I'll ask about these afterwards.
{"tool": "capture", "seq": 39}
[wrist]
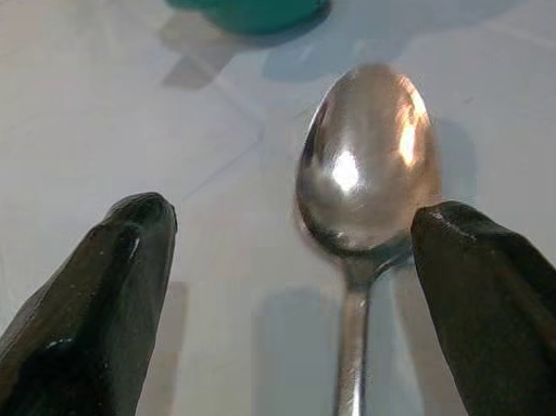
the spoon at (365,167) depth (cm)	12
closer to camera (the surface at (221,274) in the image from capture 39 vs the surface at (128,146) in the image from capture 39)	surface at (221,274) in the image from capture 39
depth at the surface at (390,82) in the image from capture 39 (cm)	13
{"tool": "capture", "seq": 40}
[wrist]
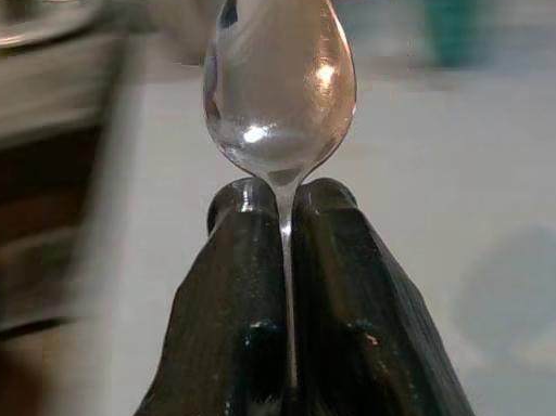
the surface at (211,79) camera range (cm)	12
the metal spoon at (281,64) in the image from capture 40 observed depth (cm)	12
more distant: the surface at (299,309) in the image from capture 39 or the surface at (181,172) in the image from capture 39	surface at (181,172) in the image from capture 39
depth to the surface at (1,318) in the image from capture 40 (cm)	95
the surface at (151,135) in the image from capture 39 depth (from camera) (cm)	18
